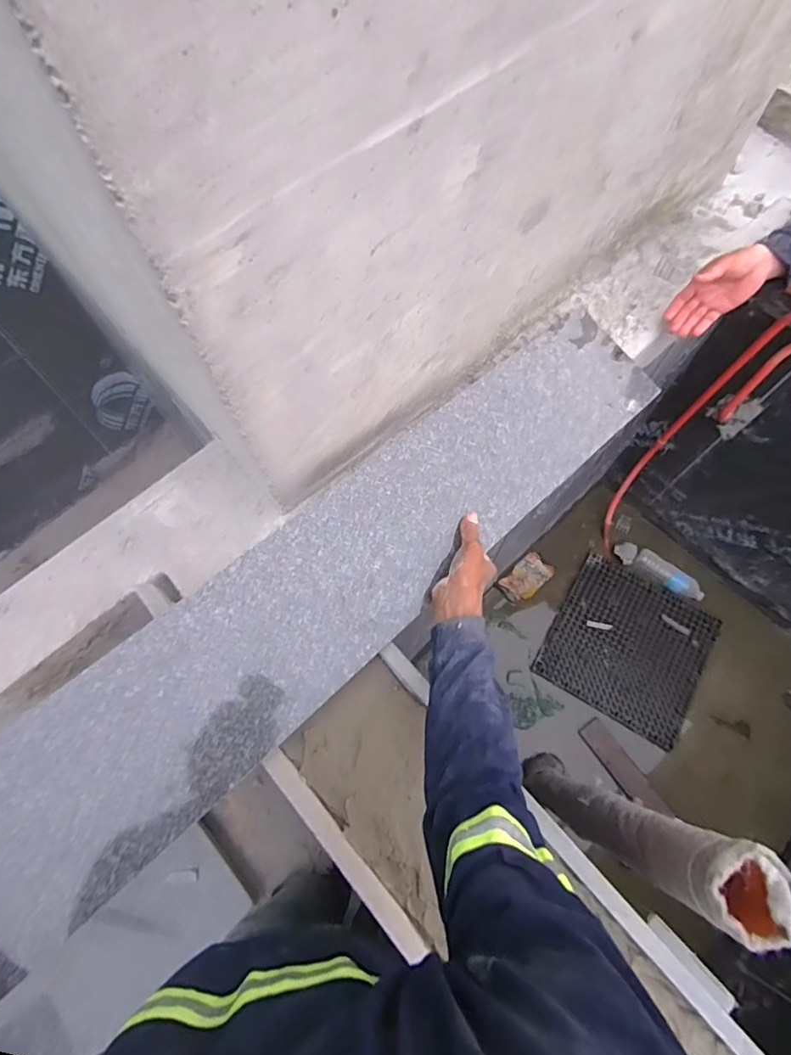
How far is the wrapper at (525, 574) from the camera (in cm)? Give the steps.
Endpoints: (506, 598), (544, 562)
Real size ≈ 19.0 cm
Size in the image = √((544 - 506)² + (598 - 562)²) = 52 px
Focal length ≈ 510 px
Depth = focal length × real size / size in the image = 510 × 19.0 / 52 = 186.3 cm
